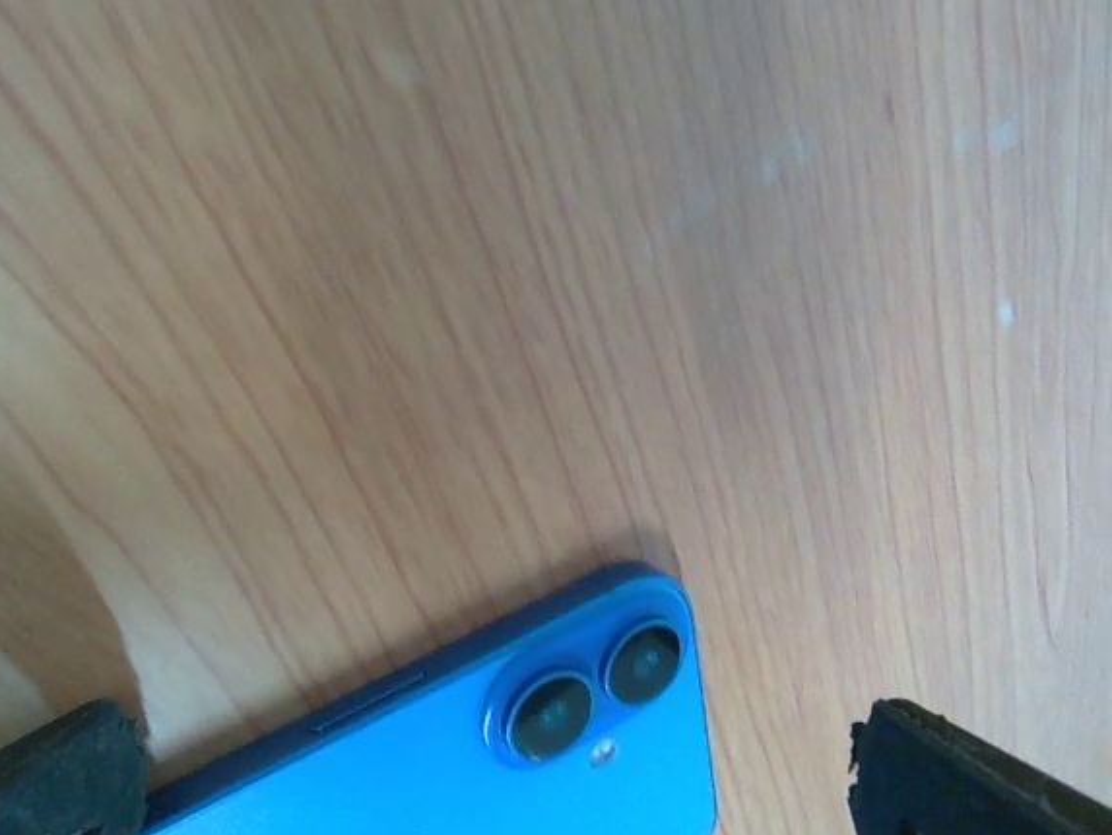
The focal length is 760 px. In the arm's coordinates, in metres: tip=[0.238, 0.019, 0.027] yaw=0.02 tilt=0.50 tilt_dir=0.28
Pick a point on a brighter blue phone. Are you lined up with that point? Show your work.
Brighter blue phone: at (455, 818)
Going straight down, the gripper lands at: (444, 684)
Gap right in the picture ≈ 0.001 m
Gap up in the picture ≈ -0.024 m
Picture right, in the arm's axes = (cos(yaw), sin(yaw)) = (cos(0.02), sin(0.02)) = (1.000, 0.020)
Picture up, in the arm's axes = (-sin(yaw), cos(yaw)) = (-0.020, 1.000)
Move = gap right × picture right + gap up × picture up = 0.001 × (1.000, 0.020) + (-0.024) × (-0.020, 1.000) = (0.001, -0.024) m
New position = tip + move = (0.238, 0.019) + (0.001, -0.024) = (0.239, -0.005) m
Length of the move = √(0.001² + (-0.024)²) = 0.024 m
Lined up (within 0.02 m)? 0.024 ≥ 0.02, so no
